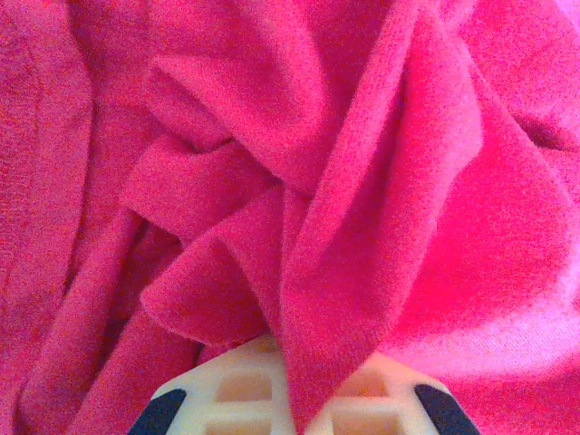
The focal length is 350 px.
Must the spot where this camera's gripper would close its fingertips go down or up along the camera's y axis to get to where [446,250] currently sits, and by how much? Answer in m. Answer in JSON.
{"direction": "up", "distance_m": 0.026}

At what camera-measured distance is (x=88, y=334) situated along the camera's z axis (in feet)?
0.32

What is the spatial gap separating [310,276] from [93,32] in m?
0.09

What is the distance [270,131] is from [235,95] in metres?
0.01

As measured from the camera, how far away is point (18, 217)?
0.10 m

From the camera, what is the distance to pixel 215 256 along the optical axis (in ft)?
0.27

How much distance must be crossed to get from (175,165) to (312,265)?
4.8cm

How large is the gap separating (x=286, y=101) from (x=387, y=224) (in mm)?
35

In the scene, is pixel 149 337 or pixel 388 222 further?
pixel 149 337

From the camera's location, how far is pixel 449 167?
0.235 feet

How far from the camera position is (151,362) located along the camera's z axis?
9.8 cm

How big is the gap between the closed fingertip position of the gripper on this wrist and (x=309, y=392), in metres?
0.04

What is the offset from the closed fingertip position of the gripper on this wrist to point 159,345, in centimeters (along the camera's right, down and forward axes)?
(-3.9, 0.1, 0.5)

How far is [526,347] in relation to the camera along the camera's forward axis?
9.4 centimetres

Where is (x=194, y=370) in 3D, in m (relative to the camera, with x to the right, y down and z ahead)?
(-0.020, 0.030, 0.069)

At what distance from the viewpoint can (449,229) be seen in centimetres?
9.2

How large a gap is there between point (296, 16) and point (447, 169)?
4.9cm

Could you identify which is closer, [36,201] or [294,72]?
[294,72]

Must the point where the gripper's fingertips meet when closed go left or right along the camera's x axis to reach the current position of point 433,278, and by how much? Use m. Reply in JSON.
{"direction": "right", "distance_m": 0.035}

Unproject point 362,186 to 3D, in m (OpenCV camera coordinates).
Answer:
(0.014, -0.007, 0.073)

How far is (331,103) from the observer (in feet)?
0.26

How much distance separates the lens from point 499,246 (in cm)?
8.9

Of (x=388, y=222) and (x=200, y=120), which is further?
(x=200, y=120)

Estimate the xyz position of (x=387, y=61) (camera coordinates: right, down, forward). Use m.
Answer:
(0.019, -0.031, 0.069)

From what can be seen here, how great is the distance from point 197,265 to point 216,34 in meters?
0.06
